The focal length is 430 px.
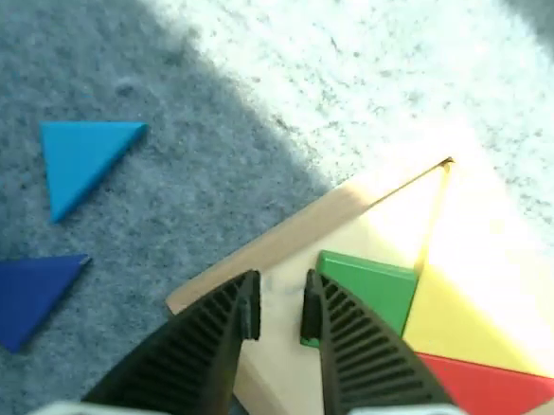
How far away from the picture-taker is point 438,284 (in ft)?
0.494

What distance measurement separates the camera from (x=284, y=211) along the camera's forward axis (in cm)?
15.6

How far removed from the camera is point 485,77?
5.61 inches

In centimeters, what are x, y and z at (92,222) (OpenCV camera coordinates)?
(-6.7, 0.5, 15.9)

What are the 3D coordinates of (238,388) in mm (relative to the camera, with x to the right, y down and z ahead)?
(-15, 70, 166)

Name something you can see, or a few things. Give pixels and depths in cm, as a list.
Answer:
- red triangle [486,384]: 15.7 cm
- yellow triangle [457,317]: 15.2 cm
- green square [367,288]: 15.0 cm
- square wooden tray [259,246]: 15.1 cm

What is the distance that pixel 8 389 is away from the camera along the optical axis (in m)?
0.174

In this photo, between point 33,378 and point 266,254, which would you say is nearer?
point 266,254

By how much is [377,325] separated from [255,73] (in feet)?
0.298

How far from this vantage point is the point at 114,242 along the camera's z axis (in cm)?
16.0

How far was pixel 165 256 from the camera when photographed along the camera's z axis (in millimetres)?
161

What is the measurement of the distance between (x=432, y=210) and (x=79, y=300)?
13.5 centimetres

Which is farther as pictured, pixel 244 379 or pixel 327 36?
pixel 244 379

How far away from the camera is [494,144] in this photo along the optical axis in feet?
0.483

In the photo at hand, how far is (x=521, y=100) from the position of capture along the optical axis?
144 millimetres

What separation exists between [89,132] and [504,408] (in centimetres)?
17.8

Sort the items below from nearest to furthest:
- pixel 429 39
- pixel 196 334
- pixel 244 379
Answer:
pixel 196 334
pixel 429 39
pixel 244 379

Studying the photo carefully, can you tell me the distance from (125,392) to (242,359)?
9.0cm
